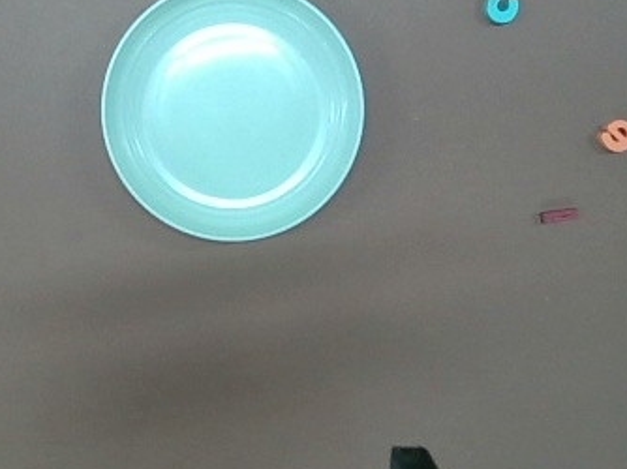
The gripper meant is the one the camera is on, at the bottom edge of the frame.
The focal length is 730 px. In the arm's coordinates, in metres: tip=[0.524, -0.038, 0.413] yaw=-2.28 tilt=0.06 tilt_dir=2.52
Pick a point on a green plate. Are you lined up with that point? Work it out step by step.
Green plate: at (231, 96)
Where the gripper would land: (208, 189)
Offset right in the image ≈ 0.020 m
Offset up in the image ≈ 0.071 m
Image right, in the arm's axes = (cos(yaw), sin(yaw)) = (cos(-2.28), sin(-2.28)) = (-0.651, -0.759)
Image up, in the arm's axes = (-sin(yaw), cos(yaw)) = (0.759, -0.651)
Move = offset right · image right + offset up · image up = 0.020 · (-0.651, -0.759) + 0.071 · (0.759, -0.651) = (0.041, -0.061) m
New position = tip + move = (0.524, -0.038) + (0.041, -0.061) = (0.565, -0.099) m
Length of the move = √(0.041² + (-0.061)²) = 0.073 m
Lined up (within 0.02 m)? 0.073 ≥ 0.02, so no
